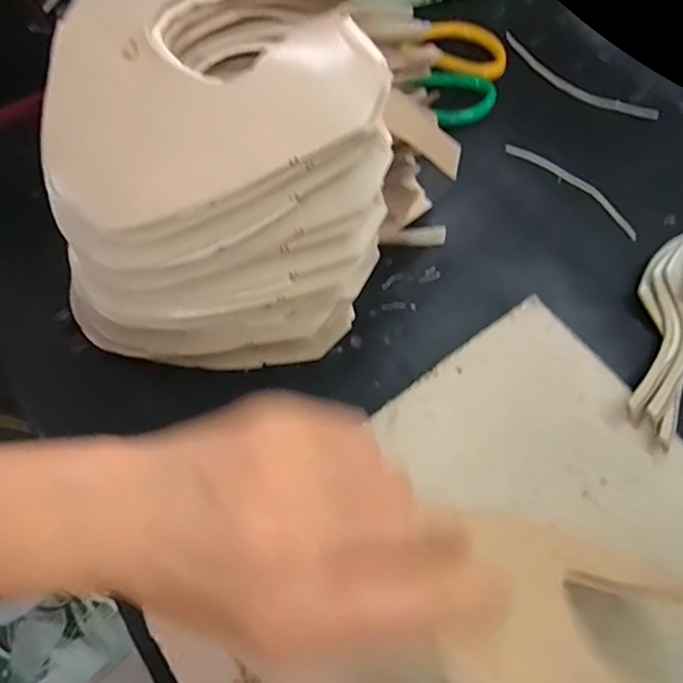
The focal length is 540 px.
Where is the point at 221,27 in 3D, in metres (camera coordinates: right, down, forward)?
(-0.067, -0.176, 0.304)

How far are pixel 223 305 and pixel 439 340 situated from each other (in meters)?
0.151

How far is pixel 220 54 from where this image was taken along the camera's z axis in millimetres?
305

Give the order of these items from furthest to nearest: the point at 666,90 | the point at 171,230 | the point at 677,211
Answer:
1. the point at 666,90
2. the point at 677,211
3. the point at 171,230

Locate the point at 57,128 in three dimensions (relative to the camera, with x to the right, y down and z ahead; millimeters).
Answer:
(-148, -111, 283)

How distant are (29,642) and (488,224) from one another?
3.475 ft

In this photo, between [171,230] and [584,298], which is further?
[584,298]

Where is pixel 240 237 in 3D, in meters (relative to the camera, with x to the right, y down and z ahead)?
(-0.050, -0.052, 0.270)

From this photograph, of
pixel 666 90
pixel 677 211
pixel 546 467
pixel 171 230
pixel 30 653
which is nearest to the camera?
pixel 171 230

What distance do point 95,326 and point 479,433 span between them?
0.252m

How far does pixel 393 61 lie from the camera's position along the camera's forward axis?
325 mm

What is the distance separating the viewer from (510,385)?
1.091 ft

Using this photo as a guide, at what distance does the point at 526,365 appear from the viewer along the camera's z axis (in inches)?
13.27

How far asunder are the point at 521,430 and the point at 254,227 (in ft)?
0.633

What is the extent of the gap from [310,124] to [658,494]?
26.7 centimetres

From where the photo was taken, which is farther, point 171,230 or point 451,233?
point 451,233

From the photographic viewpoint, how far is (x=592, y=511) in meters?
0.297

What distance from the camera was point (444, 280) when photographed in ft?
1.276

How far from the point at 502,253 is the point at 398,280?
0.268 feet

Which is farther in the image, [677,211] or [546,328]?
[677,211]

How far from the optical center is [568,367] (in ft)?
1.103

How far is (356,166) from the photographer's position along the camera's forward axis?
0.897 feet

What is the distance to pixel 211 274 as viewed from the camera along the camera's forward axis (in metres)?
0.281
